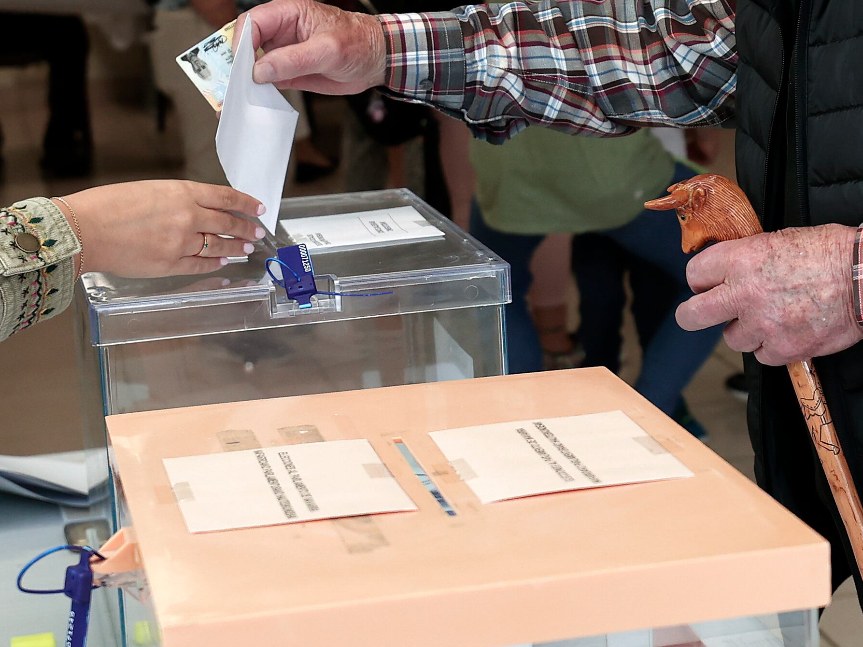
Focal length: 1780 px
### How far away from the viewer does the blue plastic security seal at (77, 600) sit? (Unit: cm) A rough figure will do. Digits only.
103

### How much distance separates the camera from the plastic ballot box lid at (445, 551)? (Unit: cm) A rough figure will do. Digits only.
92

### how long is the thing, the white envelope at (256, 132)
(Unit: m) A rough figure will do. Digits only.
0.17

